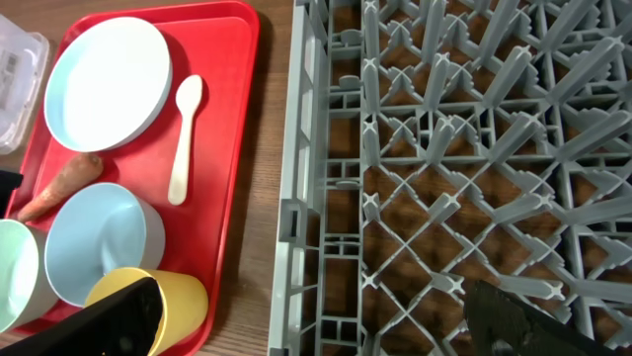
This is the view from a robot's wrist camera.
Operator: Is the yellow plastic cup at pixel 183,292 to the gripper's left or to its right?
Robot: left
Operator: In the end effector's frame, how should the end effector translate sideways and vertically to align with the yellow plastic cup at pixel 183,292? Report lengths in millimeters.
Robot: left: 114 mm and down: 136 mm
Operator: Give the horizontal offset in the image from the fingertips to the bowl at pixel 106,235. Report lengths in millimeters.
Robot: left: 235 mm
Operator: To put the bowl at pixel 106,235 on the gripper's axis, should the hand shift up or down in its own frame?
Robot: down
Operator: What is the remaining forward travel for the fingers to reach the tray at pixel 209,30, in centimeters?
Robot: ~37.0 cm
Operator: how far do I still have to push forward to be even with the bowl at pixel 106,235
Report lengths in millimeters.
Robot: ~225 mm
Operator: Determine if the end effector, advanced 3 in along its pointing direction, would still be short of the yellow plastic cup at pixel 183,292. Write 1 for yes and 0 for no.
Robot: 1
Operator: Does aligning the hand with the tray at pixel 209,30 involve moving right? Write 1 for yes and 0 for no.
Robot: 0
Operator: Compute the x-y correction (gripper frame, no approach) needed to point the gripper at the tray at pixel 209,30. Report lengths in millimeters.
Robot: left: 133 mm and up: 73 mm
